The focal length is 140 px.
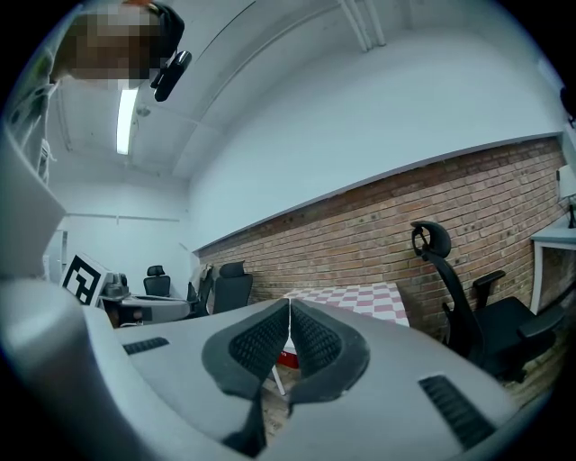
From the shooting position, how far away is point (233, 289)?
4.053 feet

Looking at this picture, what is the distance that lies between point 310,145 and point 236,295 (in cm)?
148.6

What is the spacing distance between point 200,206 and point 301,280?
219.3 centimetres

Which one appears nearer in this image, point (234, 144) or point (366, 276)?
point (366, 276)

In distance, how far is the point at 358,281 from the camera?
0.87 metres

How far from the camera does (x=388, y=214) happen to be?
78.0 centimetres

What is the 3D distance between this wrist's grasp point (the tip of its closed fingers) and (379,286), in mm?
897

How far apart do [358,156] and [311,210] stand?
536 millimetres

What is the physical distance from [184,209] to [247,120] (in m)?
2.31

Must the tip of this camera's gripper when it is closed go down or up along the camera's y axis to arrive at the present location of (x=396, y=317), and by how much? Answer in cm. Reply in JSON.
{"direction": "down", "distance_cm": 27.7}

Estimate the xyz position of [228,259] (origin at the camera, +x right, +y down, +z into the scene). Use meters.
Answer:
(-0.875, 0.413, 1.834)

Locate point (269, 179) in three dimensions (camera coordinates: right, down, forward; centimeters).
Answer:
(-18.1, -47.8, 120.9)

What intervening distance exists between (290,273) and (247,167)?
4.026 ft

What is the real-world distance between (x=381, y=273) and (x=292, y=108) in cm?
162.4

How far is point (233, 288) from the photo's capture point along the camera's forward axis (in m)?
1.24

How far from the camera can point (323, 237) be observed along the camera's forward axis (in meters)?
1.04

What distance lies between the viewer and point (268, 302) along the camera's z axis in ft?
0.32

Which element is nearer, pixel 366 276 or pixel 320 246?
pixel 366 276

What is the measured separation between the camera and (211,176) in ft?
6.49

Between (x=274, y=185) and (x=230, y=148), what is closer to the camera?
(x=274, y=185)

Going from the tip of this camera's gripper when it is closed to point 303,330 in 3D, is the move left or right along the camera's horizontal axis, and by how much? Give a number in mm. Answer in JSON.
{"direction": "right", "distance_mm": 17}

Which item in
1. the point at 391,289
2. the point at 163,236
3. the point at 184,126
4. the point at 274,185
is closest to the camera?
the point at 391,289

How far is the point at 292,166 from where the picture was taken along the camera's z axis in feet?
3.48

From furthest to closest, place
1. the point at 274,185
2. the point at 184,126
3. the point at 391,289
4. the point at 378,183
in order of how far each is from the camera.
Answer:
the point at 184,126
the point at 274,185
the point at 378,183
the point at 391,289

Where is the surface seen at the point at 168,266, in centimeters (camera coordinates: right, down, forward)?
(-232.6, 67.7, 207.8)

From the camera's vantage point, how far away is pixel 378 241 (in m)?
0.81

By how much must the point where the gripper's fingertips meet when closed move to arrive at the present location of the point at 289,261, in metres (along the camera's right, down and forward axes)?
(0.009, 0.226, 1.117)
